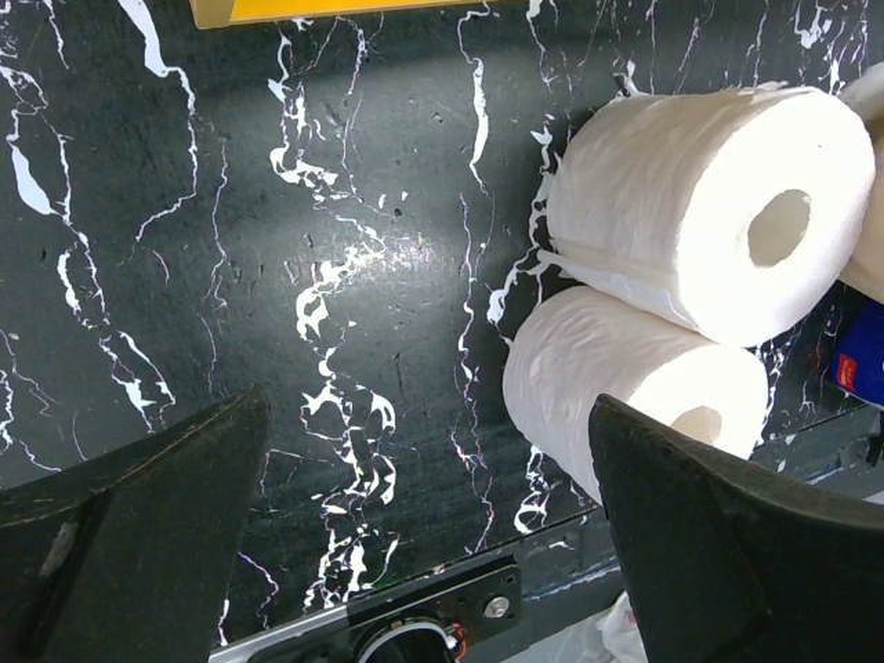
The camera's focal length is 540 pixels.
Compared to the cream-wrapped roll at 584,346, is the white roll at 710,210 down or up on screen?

Up

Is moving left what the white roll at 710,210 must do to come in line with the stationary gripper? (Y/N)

Y

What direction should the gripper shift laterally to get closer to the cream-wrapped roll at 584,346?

Right

